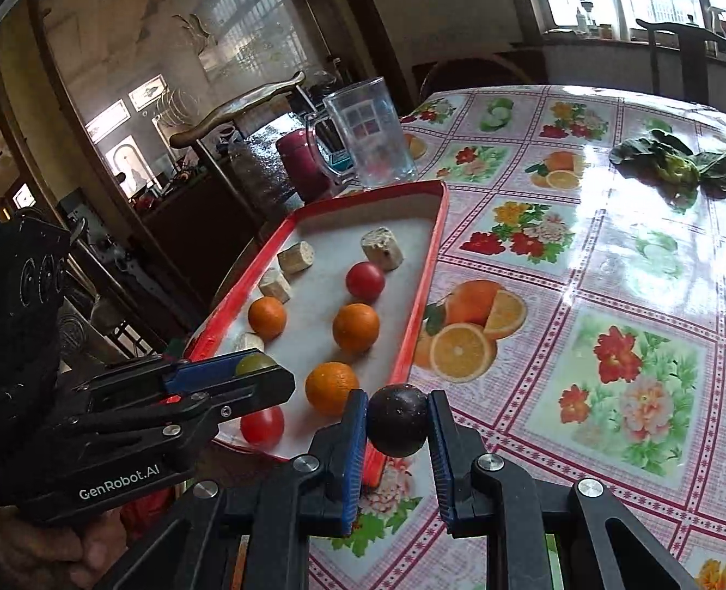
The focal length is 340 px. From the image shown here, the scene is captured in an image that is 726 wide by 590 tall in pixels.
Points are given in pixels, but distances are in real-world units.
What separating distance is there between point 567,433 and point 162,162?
5.234 feet

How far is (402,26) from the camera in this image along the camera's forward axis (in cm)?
140.7

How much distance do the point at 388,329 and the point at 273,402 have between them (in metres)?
0.121

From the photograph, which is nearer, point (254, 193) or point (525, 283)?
point (525, 283)

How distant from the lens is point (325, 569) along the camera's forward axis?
139 millimetres

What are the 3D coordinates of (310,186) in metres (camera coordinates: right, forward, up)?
(-0.099, 0.592, 0.200)

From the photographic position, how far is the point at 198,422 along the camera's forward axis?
110 mm

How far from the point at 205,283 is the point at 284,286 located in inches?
42.85

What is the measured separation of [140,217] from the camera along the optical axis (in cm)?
104.2

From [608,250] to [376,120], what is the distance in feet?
0.973

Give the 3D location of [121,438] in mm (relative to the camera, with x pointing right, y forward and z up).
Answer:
(-85, 85, -47)

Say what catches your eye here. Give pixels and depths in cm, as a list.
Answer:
- dark purple round fruit (398, 420): 10.8 cm
- green fruit (252, 363): 16.5 cm

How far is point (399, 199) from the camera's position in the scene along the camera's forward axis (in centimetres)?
36.9

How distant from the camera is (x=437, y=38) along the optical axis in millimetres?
1393

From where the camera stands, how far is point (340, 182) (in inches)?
17.49

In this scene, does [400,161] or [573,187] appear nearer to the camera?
[573,187]

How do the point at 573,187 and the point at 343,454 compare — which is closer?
the point at 343,454

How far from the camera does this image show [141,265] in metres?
1.094
